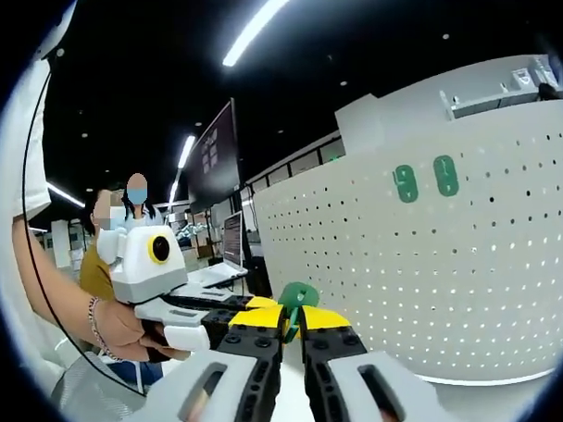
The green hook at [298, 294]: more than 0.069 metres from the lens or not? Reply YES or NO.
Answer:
YES
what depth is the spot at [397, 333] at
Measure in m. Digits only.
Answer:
0.21
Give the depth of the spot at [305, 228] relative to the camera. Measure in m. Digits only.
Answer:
0.35
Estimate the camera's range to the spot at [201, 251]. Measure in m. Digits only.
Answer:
4.55
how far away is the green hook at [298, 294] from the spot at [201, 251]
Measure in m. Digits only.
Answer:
4.96
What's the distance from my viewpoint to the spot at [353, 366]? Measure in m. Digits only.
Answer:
0.05
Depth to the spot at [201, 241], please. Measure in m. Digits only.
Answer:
4.54
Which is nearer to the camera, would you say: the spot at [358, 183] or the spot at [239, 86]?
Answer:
spot at [358, 183]
